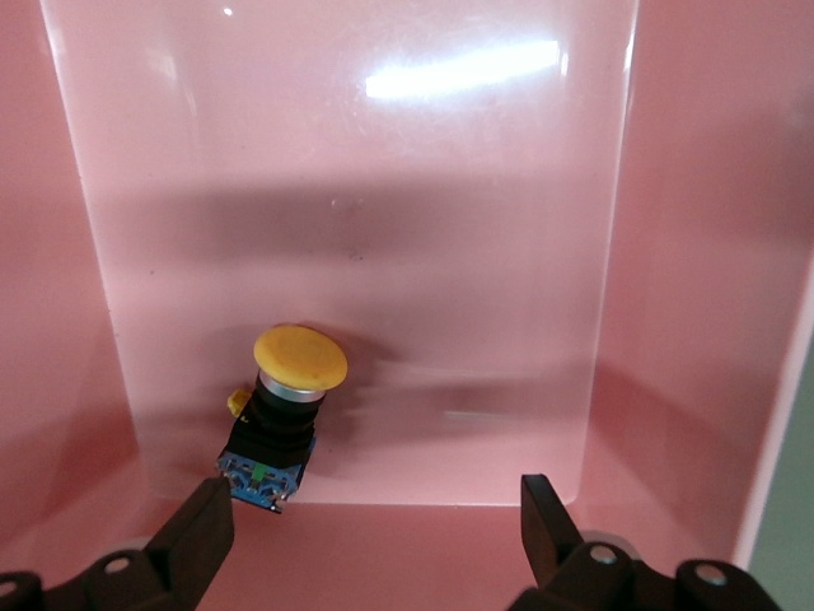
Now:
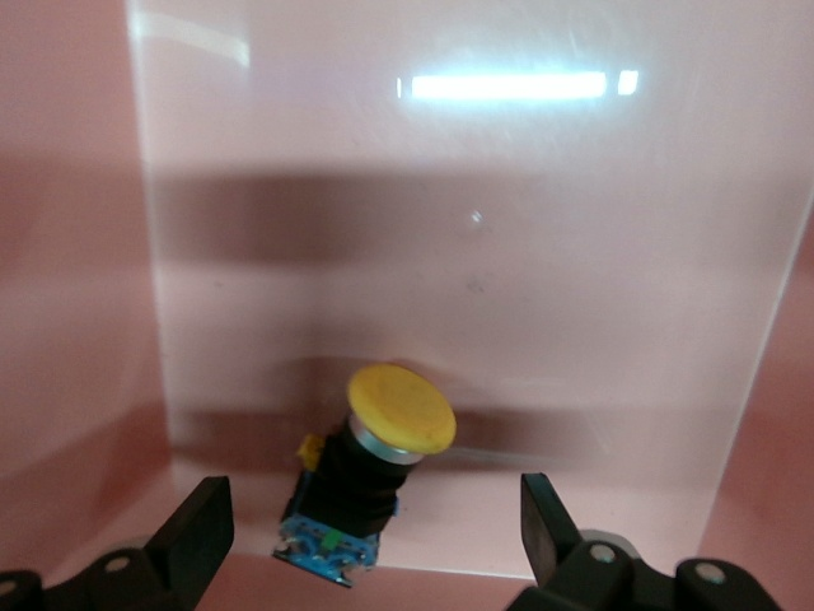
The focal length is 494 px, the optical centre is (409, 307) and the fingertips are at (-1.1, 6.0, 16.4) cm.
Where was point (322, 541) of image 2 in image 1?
[251, 475]
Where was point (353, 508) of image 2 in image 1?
[271, 444]
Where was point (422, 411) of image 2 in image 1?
[317, 359]
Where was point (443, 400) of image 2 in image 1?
[336, 348]
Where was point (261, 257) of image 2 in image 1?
[183, 255]
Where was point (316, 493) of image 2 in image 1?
[240, 434]
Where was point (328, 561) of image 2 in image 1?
[259, 492]
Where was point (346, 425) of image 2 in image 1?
[258, 377]
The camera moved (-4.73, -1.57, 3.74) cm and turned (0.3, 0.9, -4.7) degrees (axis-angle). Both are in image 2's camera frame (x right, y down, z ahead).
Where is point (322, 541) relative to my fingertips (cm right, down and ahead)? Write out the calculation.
Same point in image 1: (251, 475)
Lens distortion: small
With the camera's turn undone = (251, 475) rotated by (-0.3, -0.9, 4.7) degrees = (229, 465)
Shift in x = 229 - 322 = -93 px
Pixels from centre = 229 - 409 = -180 px
Depth = (focal length * move right - pixels from centre * move ahead) / shift = (494 * (-4.73) - (-180) * 3.74) / (-93) = (-2336.62 - (-673.2)) / (-93) = -1663.42 / (-93) = 17.9 cm
Right of the camera = (x - centre x) * depth / focal length = (322 - 409) * 17.9 / 494 = -3.2 cm
Down from the camera = (y - centre y) * depth / focal length = (541 - 307) * 17.9 / 494 = 8.5 cm
Offset = (right, down, depth) - fingertips = (-3.2, 8.5, 17.9) - (-1.1, 6.0, 16.4) = (-2.1, 2.5, 1.5) cm
Between the fingers? no
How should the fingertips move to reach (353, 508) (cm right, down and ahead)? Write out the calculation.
Same point in image 1: (271, 444)
Lens distortion: small
With the camera's turn undone = (271, 444) rotated by (-0.3, -0.9, 4.7) degrees = (251, 435)
Shift in x = 251 - 353 = -102 px
Pixels from centre = 251 - 409 = -158 px
Depth = (focal length * move right - pixels from centre * move ahead) / shift = (494 * (-4.73) - (-158) * 3.74) / (-102) = (-2336.62 - (-590.92)) / (-102) = -1745.7 / (-102) = 17.1 cm
Right of the camera = (x - centre x) * depth / focal length = (353 - 409) * 17.1 / 494 = -1.9 cm
Down from the camera = (y - centre y) * depth / focal length = (508 - 307) * 17.1 / 494 = 7.0 cm
Offset = (right, down, depth) - fingertips = (-1.9, 7.0, 17.1) - (-1.1, 6.0, 16.4) = (-0.8, 1.0, 0.7) cm
Between the fingers? maybe
